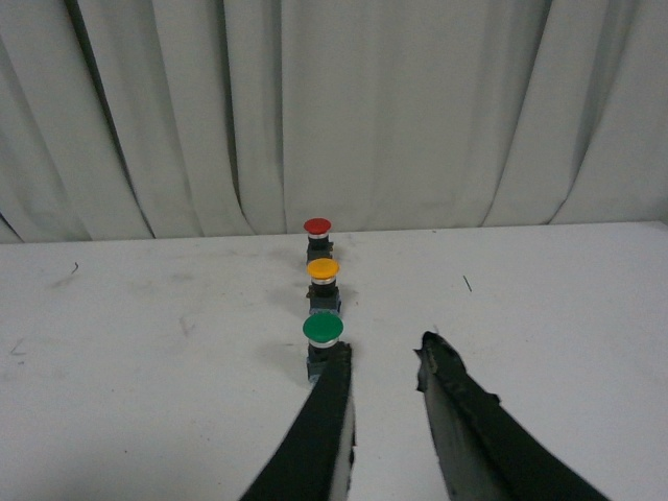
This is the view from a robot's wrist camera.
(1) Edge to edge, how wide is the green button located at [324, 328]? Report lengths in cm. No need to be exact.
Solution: 4 cm.
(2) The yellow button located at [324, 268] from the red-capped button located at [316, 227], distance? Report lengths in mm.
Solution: 108 mm.
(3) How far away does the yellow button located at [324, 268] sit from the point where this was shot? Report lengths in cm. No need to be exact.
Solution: 48 cm.
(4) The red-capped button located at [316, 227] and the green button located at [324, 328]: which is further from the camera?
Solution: The red-capped button.
